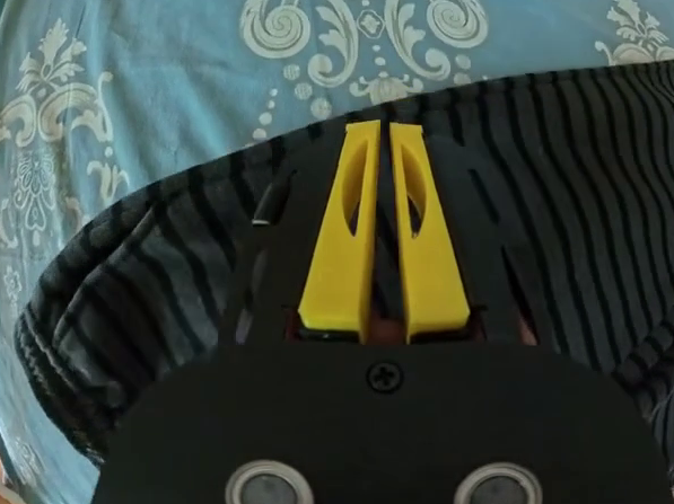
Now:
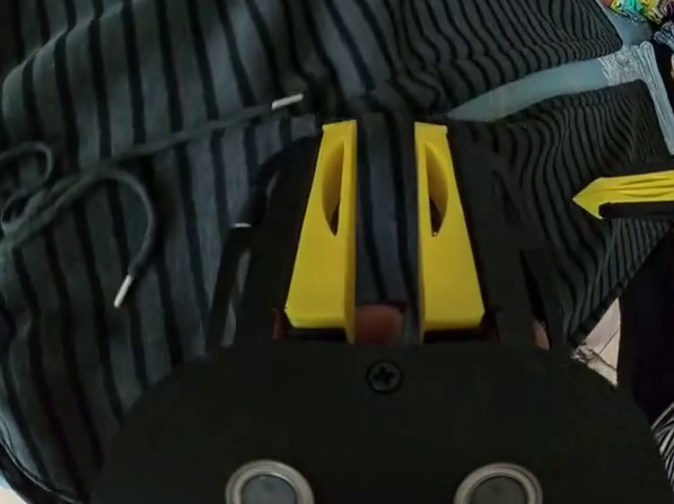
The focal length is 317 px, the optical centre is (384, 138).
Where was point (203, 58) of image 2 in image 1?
hidden
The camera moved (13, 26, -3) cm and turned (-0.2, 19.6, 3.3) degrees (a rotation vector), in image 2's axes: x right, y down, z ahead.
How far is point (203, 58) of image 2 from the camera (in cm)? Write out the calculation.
Match in image 1: hidden, so can't triangulate
Estimated depth ≈ 24.8 cm
